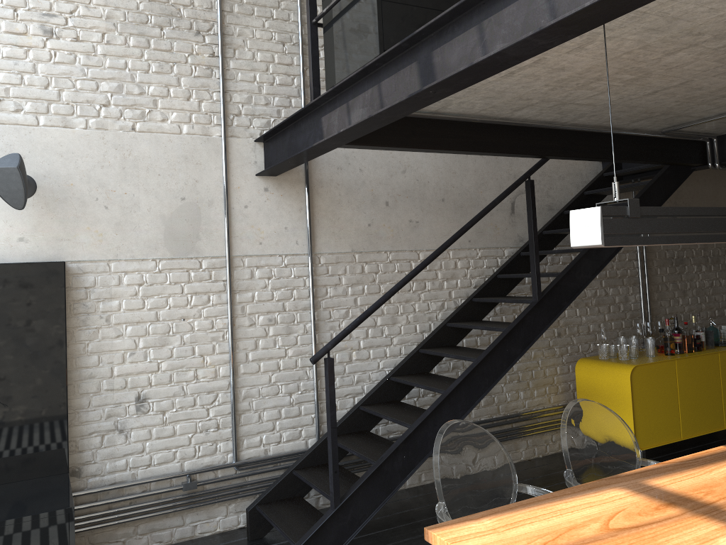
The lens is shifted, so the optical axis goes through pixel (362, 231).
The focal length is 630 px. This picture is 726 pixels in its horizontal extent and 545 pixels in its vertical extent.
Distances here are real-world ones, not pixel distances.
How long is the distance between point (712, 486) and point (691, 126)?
2823mm

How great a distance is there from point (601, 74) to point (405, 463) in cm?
230

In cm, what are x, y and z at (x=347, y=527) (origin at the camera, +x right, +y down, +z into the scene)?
(-8, 157, 333)

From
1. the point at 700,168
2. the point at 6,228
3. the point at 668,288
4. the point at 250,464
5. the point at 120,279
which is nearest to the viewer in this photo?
the point at 6,228

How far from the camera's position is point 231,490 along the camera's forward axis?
3.97m

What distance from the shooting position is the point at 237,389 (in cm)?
404

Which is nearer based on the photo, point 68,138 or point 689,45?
point 689,45

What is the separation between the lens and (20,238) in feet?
11.6

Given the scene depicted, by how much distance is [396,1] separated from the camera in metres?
2.91

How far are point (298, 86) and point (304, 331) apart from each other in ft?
5.60

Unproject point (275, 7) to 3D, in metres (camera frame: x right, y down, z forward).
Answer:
(-0.61, -1.56, 4.37)

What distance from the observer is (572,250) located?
4434mm

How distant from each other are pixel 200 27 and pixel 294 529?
10.2 feet

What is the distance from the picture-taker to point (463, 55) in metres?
2.25

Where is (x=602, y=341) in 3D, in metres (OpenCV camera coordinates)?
(2.00, 0.92, 5.25)

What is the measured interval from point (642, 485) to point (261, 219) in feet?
8.94

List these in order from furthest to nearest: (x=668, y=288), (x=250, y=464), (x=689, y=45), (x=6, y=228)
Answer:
1. (x=668, y=288)
2. (x=250, y=464)
3. (x=6, y=228)
4. (x=689, y=45)

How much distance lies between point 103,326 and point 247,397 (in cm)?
101

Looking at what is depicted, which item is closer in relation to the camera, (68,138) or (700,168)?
(68,138)

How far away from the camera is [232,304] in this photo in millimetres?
4071

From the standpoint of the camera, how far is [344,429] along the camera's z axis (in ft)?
13.5

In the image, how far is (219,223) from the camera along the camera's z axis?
4.06m

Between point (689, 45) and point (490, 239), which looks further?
point (490, 239)
